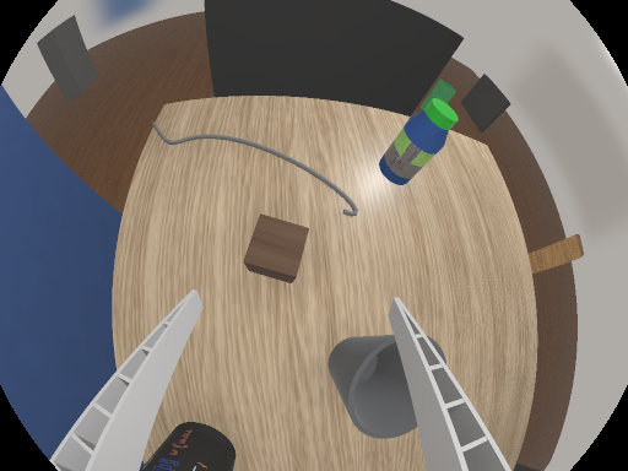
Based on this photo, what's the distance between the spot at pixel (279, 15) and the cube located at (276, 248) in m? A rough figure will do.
about 0.51m
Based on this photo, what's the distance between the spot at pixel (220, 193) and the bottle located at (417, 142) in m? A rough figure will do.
about 0.19m
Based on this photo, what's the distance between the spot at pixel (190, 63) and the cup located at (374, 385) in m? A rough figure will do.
about 2.35m
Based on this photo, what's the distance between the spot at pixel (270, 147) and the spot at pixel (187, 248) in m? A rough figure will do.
about 0.13m
